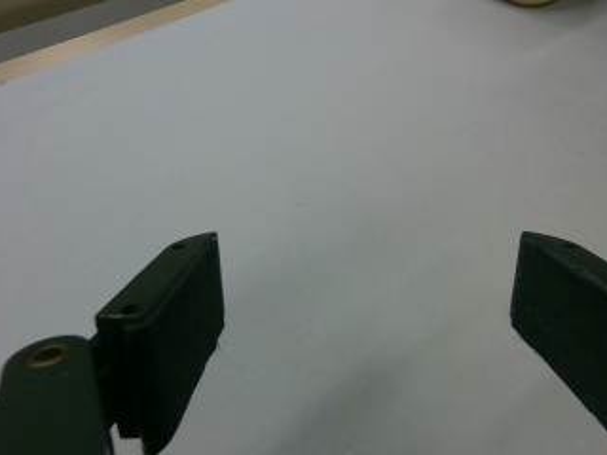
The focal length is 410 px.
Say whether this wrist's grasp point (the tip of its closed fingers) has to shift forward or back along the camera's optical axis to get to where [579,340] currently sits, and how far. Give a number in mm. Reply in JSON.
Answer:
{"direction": "back", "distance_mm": 38}

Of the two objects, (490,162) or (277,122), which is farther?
(277,122)

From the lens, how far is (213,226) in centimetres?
19.9

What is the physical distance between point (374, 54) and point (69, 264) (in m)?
0.227

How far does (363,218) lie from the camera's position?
19.0 centimetres

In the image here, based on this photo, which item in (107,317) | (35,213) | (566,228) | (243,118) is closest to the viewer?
(107,317)

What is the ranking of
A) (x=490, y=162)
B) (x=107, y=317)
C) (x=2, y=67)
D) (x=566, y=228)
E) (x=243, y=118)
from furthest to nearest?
(x=2, y=67) → (x=243, y=118) → (x=490, y=162) → (x=566, y=228) → (x=107, y=317)

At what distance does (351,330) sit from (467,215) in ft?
0.253

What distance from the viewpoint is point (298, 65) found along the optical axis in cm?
28.6

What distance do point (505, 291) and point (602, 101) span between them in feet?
0.487

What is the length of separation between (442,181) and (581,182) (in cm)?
6.5

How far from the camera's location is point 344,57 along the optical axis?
286mm

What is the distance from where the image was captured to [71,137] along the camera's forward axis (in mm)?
264

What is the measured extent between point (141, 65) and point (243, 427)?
27.6 centimetres

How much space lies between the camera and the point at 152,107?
0.903 ft

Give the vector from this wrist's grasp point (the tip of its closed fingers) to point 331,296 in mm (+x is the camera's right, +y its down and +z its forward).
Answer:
(-7, 20, 53)

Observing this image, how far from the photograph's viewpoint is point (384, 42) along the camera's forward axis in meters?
0.293

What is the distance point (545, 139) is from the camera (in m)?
0.208

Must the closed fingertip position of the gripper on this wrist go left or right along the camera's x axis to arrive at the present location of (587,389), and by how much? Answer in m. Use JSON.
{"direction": "right", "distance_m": 0.036}

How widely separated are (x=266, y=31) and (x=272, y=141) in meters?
0.139

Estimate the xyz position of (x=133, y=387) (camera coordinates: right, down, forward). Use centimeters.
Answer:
(-2.7, 2.6, 6.8)

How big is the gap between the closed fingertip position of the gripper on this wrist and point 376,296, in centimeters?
5.5

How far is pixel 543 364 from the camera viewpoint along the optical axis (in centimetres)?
13.6

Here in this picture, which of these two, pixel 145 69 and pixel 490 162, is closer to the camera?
pixel 490 162

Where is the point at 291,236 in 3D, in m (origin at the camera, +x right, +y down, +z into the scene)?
(-0.005, 0.004, 0.189)

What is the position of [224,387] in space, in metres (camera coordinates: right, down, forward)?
(-0.028, 0.057, 0.148)

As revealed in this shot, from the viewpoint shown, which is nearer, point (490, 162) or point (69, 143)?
point (490, 162)
